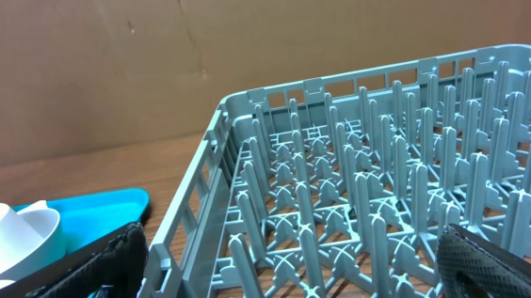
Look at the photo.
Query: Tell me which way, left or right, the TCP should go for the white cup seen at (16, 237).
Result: Easy: left.
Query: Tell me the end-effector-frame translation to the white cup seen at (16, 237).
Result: It's 30.1 centimetres left, 17.6 centimetres down and 17.7 centimetres forward in the gripper's frame.
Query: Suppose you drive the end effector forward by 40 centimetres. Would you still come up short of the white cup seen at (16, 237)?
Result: no
